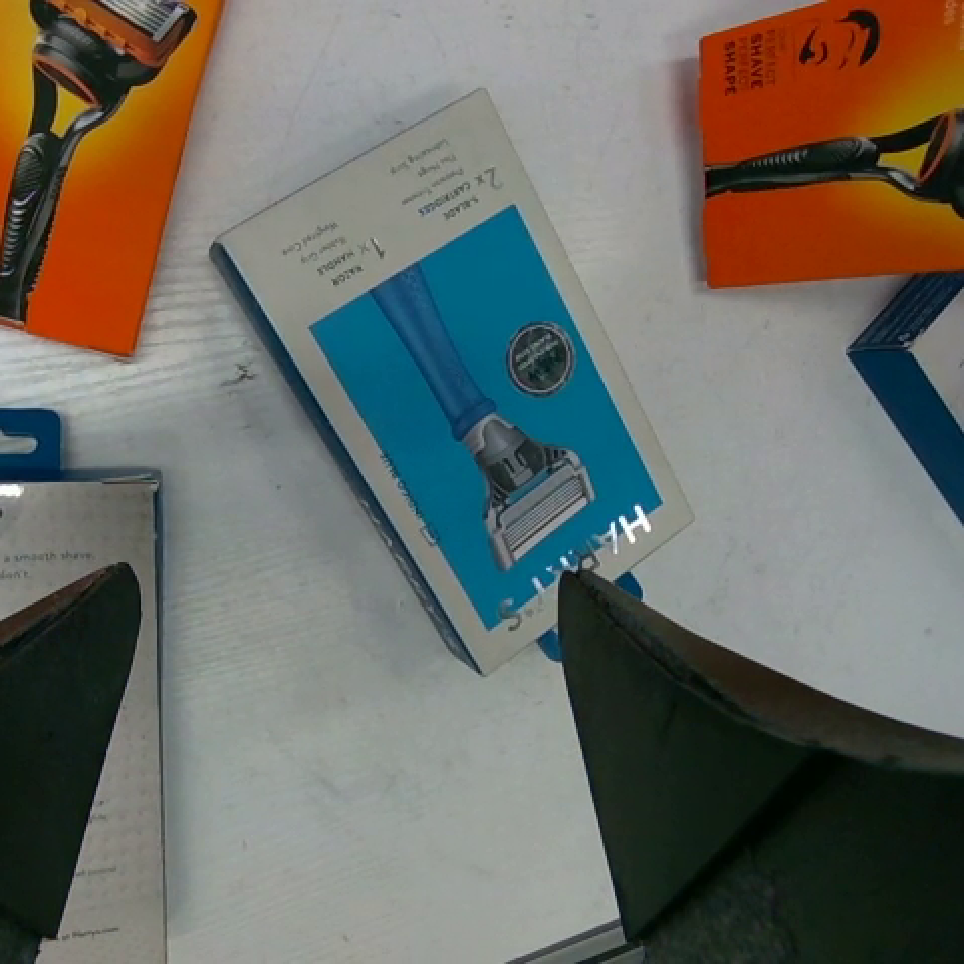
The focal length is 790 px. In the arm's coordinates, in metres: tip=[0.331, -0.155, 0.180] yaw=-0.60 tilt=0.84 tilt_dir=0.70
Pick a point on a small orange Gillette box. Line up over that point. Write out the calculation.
Small orange Gillette box: pixel (9, 141)
Going straight down, the gripper lands at: (248, 500)
Gap right in the picture ≈ -0.080 m
Gap up in the picture ≈ 0.119 m
Picture right, in the arm's axes = (cos(yaw), sin(yaw)) = (cos(-0.60), sin(-0.60)) = (0.825, -0.565)
Picture up, in the arm's axes = (-sin(yaw), cos(yaw)) = (0.565, 0.825)
Move = gap right × picture right + gap up × picture up = -0.080 × (0.825, -0.565) + 0.119 × (0.565, 0.825) = (0.001, 0.143) m
Target = tip + move = (0.331, -0.155) + (0.001, 0.143) = (0.332, -0.012) m
Distance to move = √(0.001² + 0.143²) = 0.143 m
Already lined up (within 0.02 m)? 0.143 ≥ 0.02, so no
